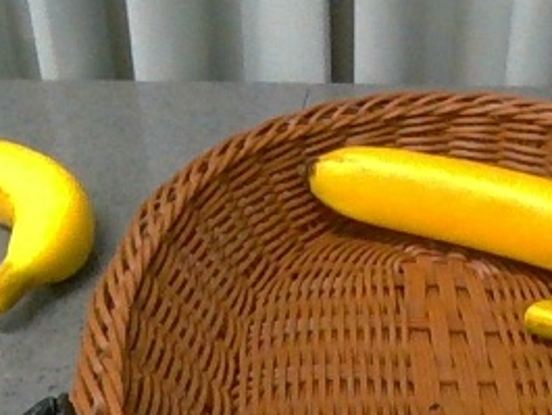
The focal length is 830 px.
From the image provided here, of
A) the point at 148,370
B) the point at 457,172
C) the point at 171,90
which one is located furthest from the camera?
the point at 171,90

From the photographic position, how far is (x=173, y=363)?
298mm

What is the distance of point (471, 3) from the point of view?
2.069ft

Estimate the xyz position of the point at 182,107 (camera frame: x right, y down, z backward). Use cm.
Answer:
(-6.6, -7.1, -60.0)

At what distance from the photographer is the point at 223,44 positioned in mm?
666

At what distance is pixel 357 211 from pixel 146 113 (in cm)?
24.8

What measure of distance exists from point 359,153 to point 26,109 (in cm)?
30.7

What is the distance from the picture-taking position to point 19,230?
39.9 cm

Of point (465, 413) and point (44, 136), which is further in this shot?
point (44, 136)

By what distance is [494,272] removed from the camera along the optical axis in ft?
1.248

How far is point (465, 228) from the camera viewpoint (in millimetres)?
375

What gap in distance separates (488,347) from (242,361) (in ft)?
0.331

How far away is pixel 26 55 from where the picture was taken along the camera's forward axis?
2.261ft

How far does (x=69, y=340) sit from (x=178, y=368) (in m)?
0.087

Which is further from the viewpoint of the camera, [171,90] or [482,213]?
[171,90]

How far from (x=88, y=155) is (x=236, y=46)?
184mm

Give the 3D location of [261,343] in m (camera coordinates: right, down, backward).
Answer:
(-0.006, 0.056, -0.342)

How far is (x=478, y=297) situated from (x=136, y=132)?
28.6 centimetres

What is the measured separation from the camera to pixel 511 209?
1.191 feet

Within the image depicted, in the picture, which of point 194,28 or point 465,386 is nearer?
point 465,386

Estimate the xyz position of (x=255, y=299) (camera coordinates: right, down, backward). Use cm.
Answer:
(-0.9, 4.1, -36.8)

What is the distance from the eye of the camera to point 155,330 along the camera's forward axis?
11.69 inches

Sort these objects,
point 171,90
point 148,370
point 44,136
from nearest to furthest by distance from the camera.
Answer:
point 148,370 < point 44,136 < point 171,90
